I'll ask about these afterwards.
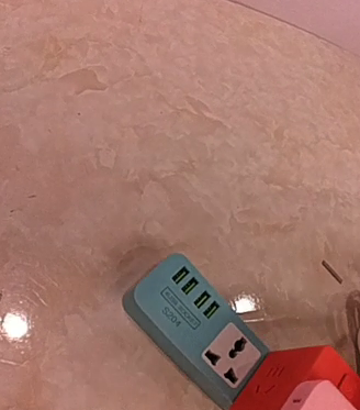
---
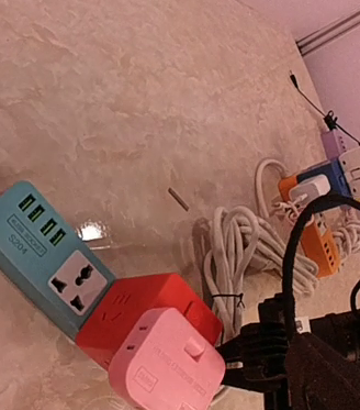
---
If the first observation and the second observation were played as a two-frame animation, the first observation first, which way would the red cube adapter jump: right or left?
left

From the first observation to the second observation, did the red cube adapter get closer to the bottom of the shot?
no

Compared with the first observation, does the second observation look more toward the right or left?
right

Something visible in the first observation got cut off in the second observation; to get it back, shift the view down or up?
up

